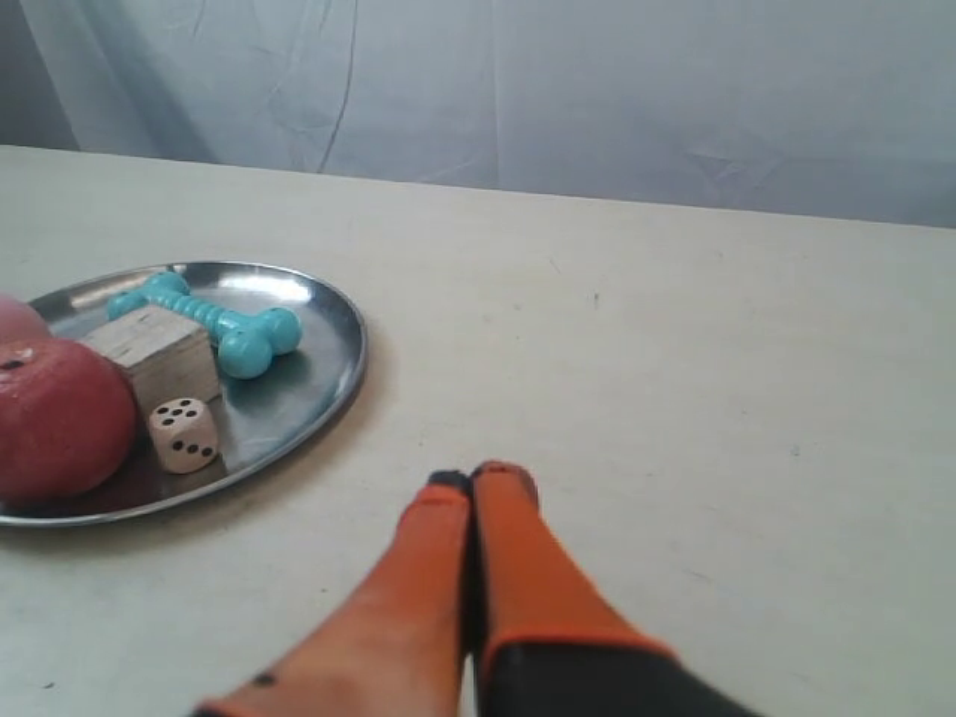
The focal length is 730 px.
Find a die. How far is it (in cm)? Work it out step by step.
Location: (182, 433)
Edges: (173, 399), (195, 470)
Size in the image = √((195 - 173)² + (470 - 399)²) = 74 px
True size ≈ 3.9 cm
Depth = focal length × true size / size in the image = 730 × 3.9 / 74 = 38.5 cm
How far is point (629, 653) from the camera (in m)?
0.070
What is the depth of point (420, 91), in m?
0.804
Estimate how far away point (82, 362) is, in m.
0.364
